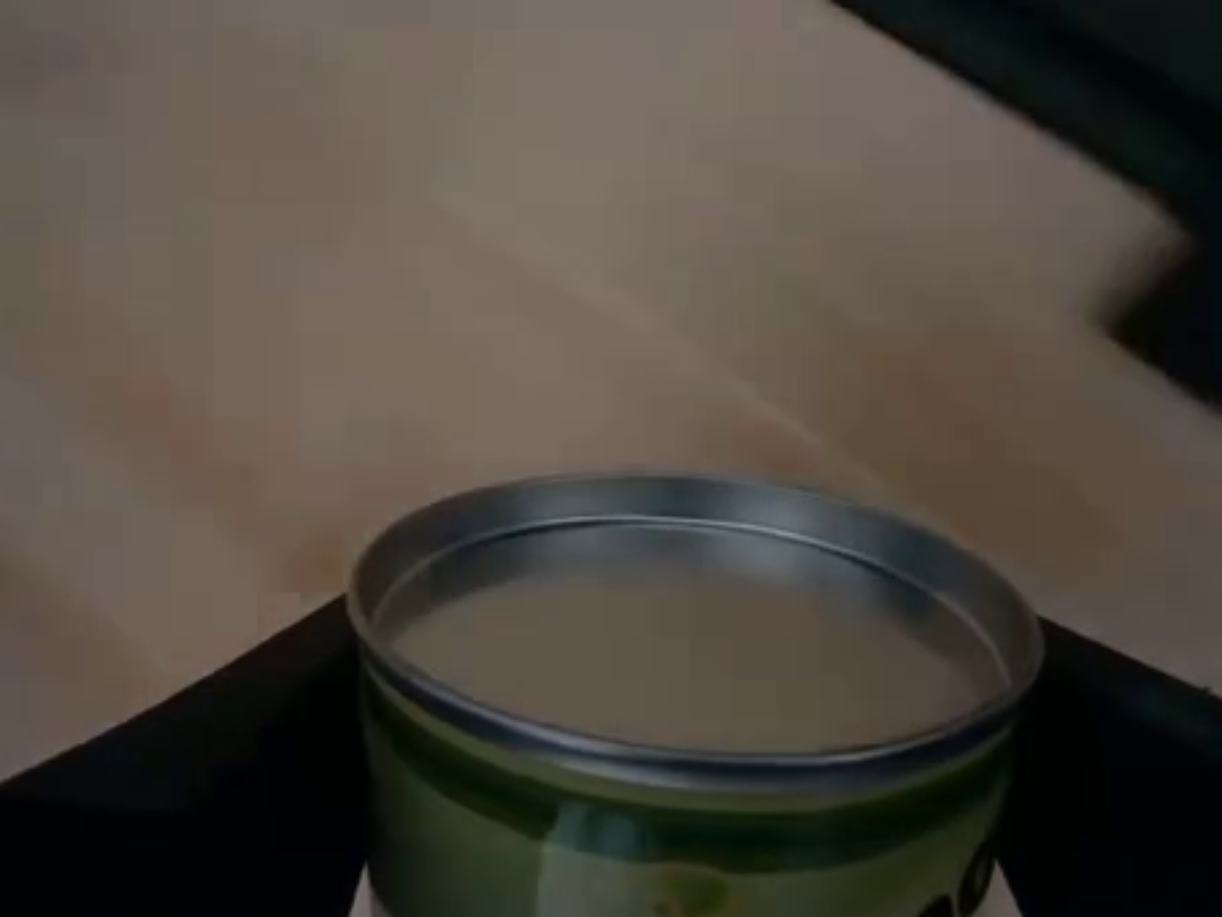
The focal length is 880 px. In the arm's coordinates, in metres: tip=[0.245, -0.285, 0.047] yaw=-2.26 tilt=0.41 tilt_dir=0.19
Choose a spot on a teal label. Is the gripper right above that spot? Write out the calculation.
Teal label: pixel (550, 875)
Where the gripper would land: (689, 633)
Offset right in the picture ≈ 0.000 m
Offset up in the picture ≈ -0.009 m
Picture right, in the arm's axes = (cos(yaw), sin(yaw)) = (cos(-2.26), sin(-2.26)) = (-0.636, -0.772)
Picture up, in the arm's axes = (-sin(yaw), cos(yaw)) = (0.772, -0.636)
Move = offset right · picture right + offset up · picture up = 0.000 · (-0.636, -0.772) + (-0.009) · (0.772, -0.636) = (-0.007, 0.006) m
Target = tip + move = (0.245, -0.285) + (-0.007, 0.006) = (0.238, -0.279) m
Distance to move = √((-0.007)² + 0.006²) = 0.009 m
Lined up (within 0.02 m)? 0.009 < 0.02, so yes
